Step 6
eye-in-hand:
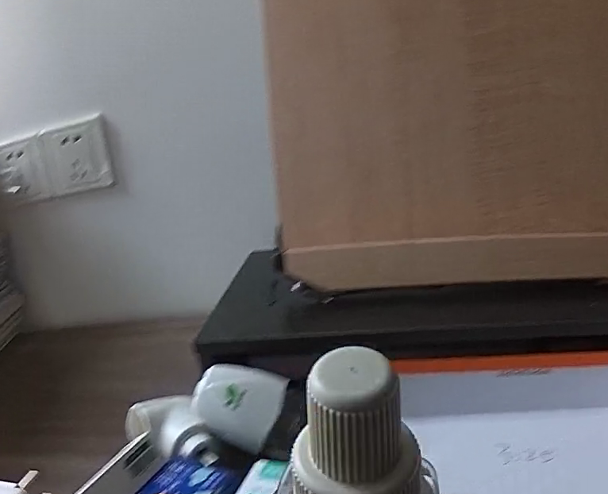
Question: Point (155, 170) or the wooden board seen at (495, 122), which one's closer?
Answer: The wooden board seen at (495, 122)

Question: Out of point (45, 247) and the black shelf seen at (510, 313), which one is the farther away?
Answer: Point (45, 247)

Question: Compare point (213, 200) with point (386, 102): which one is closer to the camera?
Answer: Point (386, 102)

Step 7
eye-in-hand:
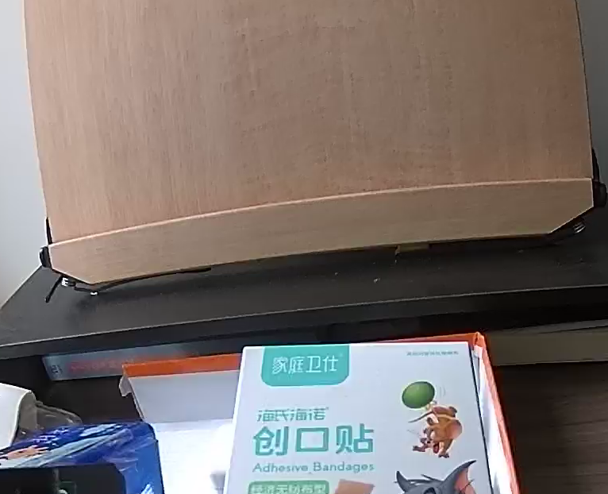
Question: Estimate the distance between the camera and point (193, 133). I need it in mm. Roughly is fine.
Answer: 403 mm

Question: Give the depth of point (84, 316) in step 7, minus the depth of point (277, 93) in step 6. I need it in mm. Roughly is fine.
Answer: -89 mm

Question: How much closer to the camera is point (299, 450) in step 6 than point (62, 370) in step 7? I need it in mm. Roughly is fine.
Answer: 359 mm

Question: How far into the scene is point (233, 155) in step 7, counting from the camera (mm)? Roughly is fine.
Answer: 401 mm

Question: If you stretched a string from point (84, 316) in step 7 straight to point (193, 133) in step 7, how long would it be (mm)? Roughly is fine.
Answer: 146 mm

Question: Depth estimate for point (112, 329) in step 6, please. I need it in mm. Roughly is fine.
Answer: 691 mm

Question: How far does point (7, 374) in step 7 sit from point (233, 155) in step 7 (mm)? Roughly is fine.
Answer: 239 mm

